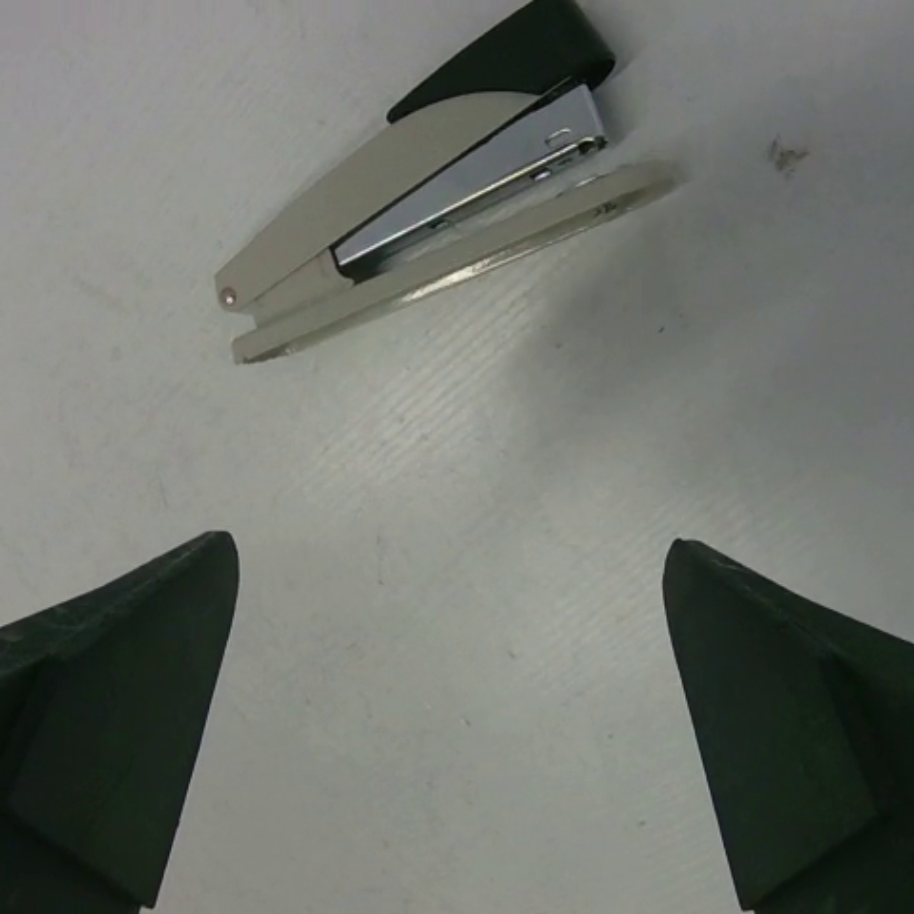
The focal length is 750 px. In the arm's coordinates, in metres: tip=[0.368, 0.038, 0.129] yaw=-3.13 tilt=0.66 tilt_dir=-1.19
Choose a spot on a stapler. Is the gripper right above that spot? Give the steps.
Stapler: pixel (503, 115)
Spot straight below the gripper: (549, 420)
Gap right in the picture ≈ -0.012 m
Gap up in the picture ≈ 0.096 m
Picture right, in the arm's axes = (cos(yaw), sin(yaw)) = (cos(-3.13), sin(-3.13)) = (-1.000, -0.012)
Picture up, in the arm's axes = (-sin(yaw), cos(yaw)) = (0.012, -1.000)
Move = gap right * picture right + gap up * picture up = -0.012 * (-1.000, -0.012) + 0.096 * (0.012, -1.000) = (0.013, -0.096) m
Goal = tip + move = (0.368, 0.038) + (0.013, -0.096) = (0.381, -0.058) m
Length of the move = sqrt(0.013^2 + (-0.096)^2) = 0.097 m
Lined up (within 0.02 m)? 0.097 >= 0.02, so no
